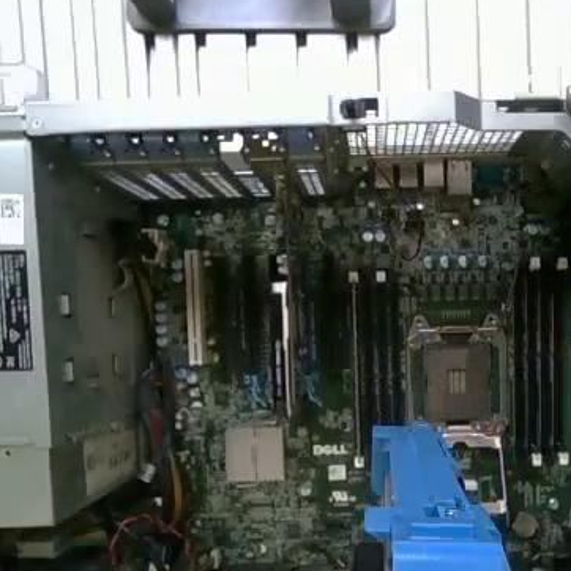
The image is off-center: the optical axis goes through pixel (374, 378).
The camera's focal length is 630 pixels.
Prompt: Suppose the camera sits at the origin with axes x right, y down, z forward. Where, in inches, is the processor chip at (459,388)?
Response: (2.6, 0.3, 19.2)

